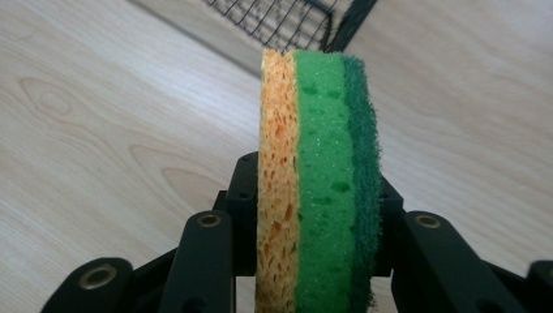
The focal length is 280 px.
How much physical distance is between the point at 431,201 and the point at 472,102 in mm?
76

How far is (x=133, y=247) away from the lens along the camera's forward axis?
0.615ft

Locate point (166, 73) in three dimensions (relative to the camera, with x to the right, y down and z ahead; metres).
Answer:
(-0.079, -0.059, 0.203)

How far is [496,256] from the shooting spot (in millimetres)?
181

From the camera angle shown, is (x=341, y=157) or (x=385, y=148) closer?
(x=341, y=157)

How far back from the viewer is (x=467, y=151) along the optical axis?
191 mm

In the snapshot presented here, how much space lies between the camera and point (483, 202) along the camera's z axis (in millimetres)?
186

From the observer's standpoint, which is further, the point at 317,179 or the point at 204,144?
the point at 204,144

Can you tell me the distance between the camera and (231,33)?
207 mm

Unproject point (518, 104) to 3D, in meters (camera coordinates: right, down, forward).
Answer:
(0.167, -0.035, 0.194)

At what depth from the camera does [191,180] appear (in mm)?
192

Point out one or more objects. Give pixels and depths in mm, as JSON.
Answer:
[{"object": "sponge", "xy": [320, 176], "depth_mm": 61}]

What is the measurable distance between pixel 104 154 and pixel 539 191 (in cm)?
29.4

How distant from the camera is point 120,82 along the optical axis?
0.665 ft

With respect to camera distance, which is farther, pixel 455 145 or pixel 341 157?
pixel 455 145

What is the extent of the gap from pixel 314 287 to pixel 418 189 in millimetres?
154

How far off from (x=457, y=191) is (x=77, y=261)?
0.841ft

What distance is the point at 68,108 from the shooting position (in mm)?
201
